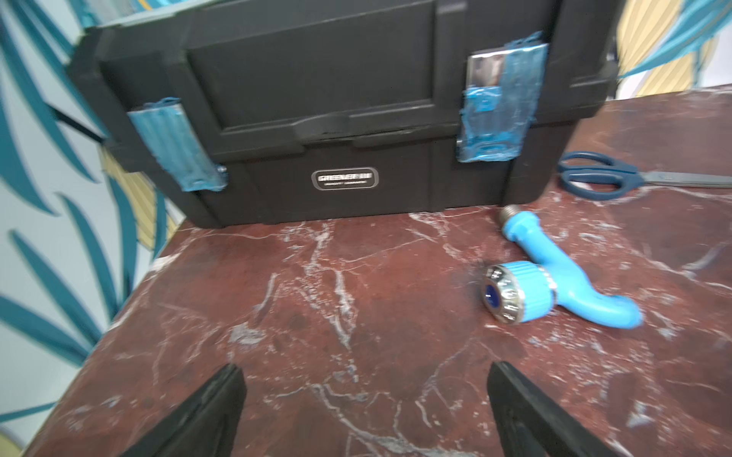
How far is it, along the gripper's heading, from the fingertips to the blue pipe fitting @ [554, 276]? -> 3.1 inches
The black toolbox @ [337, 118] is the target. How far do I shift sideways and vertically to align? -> Left: 0.8 inches / up: 2.8 inches
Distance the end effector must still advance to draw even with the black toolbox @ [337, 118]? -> 5.7 inches
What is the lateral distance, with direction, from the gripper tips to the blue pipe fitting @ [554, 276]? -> Right: 5.1 inches
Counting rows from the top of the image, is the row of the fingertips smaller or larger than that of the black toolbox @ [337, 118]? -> Larger
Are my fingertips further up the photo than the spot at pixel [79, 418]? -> Yes
